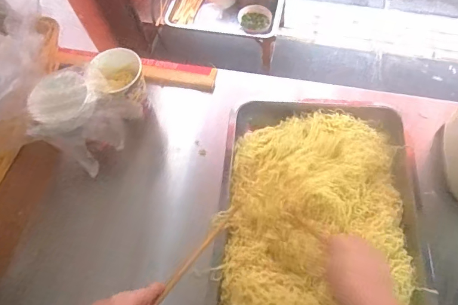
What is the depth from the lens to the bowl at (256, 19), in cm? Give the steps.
Edge pixels: (237, 19), (272, 19)
Physical size across the line of sight ≈ 11.8 cm
Size in pixels = 272 - 237 = 35 px
Focal length ≈ 380 px
Depth = focal length · physical size / size in pixels = 380 · 11.8 / 35 = 128.1 cm
